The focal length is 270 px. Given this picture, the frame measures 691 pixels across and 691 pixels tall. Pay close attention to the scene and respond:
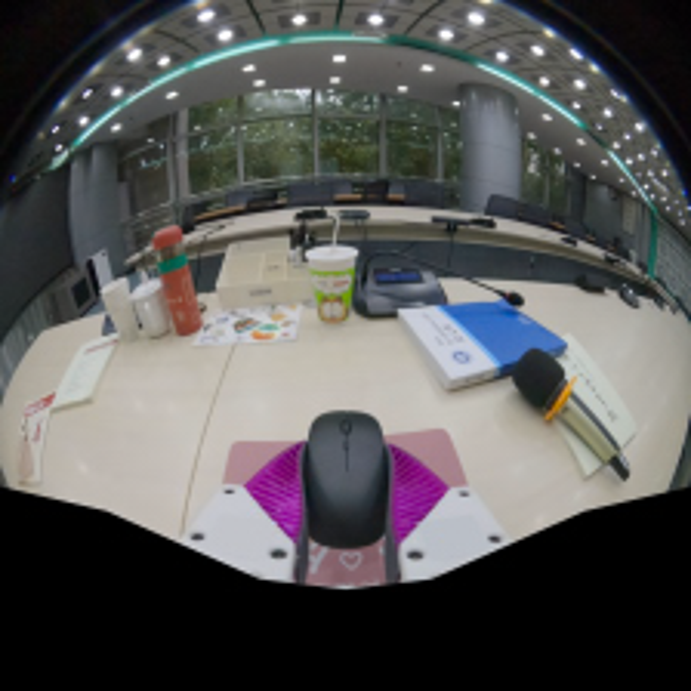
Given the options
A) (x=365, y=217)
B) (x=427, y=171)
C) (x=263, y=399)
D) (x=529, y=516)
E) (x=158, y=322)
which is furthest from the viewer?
(x=427, y=171)

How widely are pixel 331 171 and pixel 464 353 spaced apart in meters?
5.134

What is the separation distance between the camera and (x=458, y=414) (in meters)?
0.322

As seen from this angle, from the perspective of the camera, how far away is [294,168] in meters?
4.131

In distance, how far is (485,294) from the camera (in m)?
0.631

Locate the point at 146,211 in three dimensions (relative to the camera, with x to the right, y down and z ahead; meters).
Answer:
(-3.900, -2.608, 3.639)

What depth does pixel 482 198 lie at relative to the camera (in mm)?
3184

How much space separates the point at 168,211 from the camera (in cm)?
379.3

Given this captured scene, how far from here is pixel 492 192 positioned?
3030 mm

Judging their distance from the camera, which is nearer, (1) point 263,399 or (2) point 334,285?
(1) point 263,399

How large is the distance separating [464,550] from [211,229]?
6.925ft

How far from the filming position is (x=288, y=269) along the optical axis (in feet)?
1.923

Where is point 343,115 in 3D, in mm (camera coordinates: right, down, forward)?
(-37, -4272, 3639)

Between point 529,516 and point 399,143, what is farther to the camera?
point 399,143

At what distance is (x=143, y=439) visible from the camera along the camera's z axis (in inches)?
10.87

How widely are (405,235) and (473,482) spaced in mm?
1606

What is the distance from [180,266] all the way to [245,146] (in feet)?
16.333

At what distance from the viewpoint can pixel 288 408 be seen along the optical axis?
34.0 cm

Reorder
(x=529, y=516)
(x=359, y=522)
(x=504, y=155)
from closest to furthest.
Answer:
1. (x=359, y=522)
2. (x=529, y=516)
3. (x=504, y=155)

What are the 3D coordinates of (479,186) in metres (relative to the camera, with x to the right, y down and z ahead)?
(1.976, -2.335, 3.111)

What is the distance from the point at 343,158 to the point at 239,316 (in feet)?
16.471

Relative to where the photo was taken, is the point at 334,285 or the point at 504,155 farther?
the point at 504,155

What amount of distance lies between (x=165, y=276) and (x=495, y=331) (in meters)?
0.623
